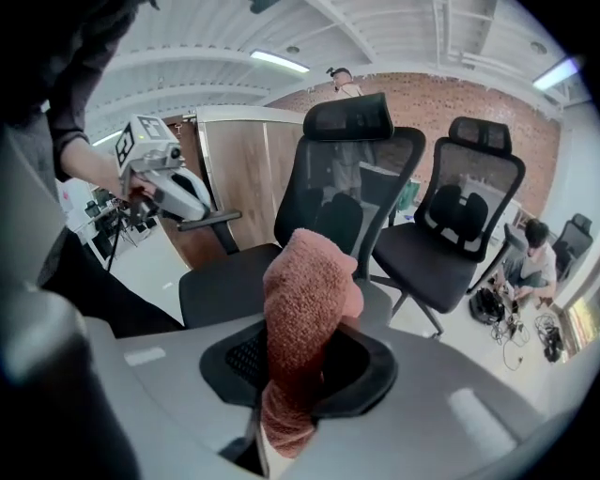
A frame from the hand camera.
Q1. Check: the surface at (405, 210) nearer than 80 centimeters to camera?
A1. Nope.

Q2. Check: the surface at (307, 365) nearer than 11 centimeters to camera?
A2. Yep.

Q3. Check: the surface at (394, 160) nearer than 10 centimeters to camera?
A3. Nope.

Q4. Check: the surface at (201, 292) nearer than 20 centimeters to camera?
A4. Nope.

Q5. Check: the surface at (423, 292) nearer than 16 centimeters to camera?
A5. Nope.

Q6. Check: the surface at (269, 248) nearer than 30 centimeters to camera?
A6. Nope.

